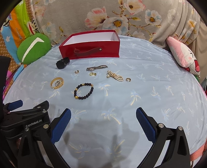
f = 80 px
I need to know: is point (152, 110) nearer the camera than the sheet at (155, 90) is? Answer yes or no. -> Yes
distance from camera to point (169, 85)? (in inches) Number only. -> 10.4
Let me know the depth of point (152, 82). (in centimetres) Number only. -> 27.6
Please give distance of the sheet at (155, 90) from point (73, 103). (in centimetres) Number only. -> 27.8
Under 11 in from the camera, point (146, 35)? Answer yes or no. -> No
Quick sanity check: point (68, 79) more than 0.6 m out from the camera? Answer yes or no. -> No
